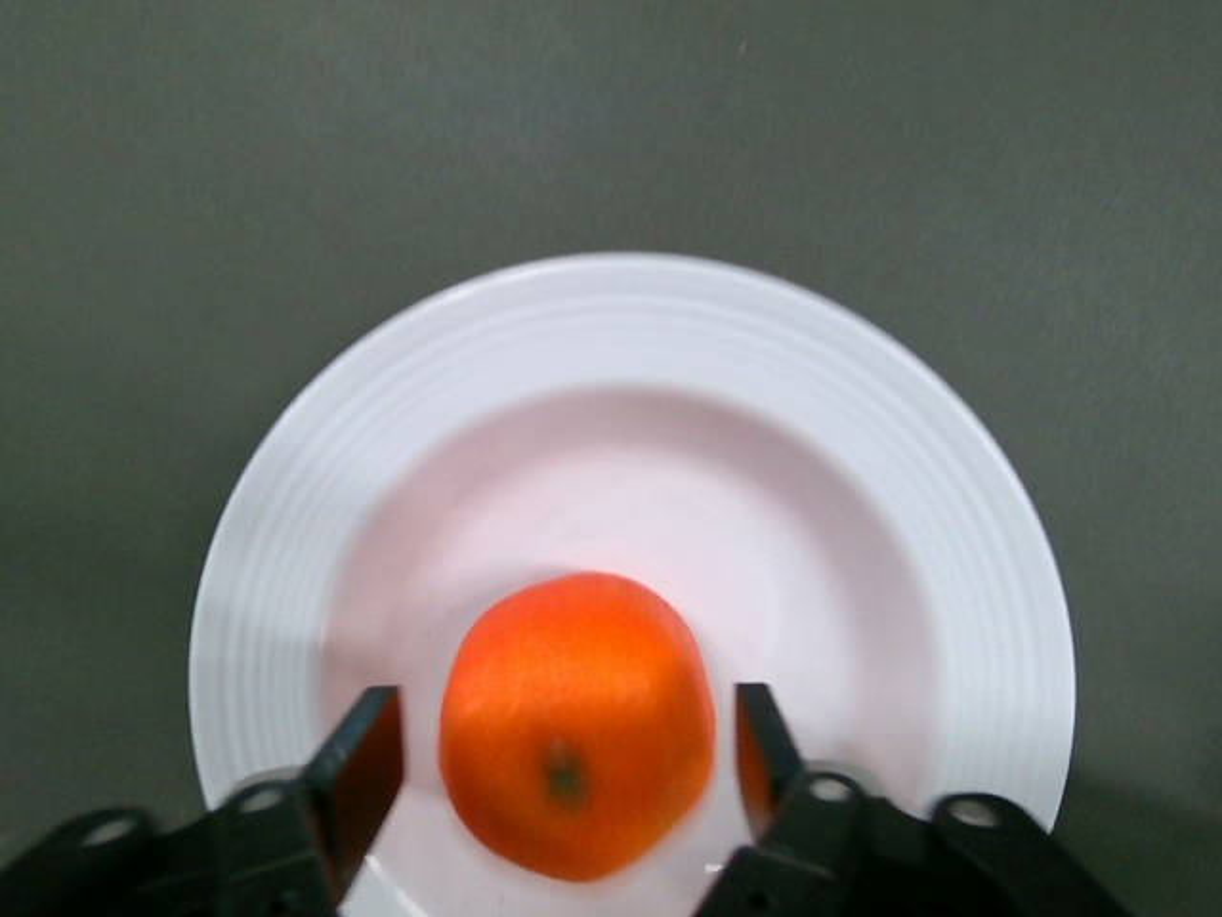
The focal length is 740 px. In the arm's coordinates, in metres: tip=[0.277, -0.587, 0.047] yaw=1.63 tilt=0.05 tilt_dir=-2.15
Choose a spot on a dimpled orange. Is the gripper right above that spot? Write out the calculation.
Dimpled orange: pixel (577, 723)
Going straight down, the gripper lands at: (570, 746)
Gap right in the picture ≈ 0.004 m
Gap up in the picture ≈ 0.012 m
Picture right, in the arm's axes = (cos(yaw), sin(yaw)) = (cos(1.63), sin(1.63)) = (-0.059, 0.998)
Picture up, in the arm's axes = (-sin(yaw), cos(yaw)) = (-0.998, -0.059)
Move = gap right × picture right + gap up × picture up = 0.004 × (-0.059, 0.998) + 0.012 × (-0.998, -0.059) = (-0.012, 0.003) m
Goal = tip + move = (0.277, -0.587) + (-0.012, 0.003) = (0.265, -0.584) m
Distance to move = √((-0.012)² + 0.003²) = 0.012 m
Lined up (within 0.02 m)? 0.012 < 0.02, so yes
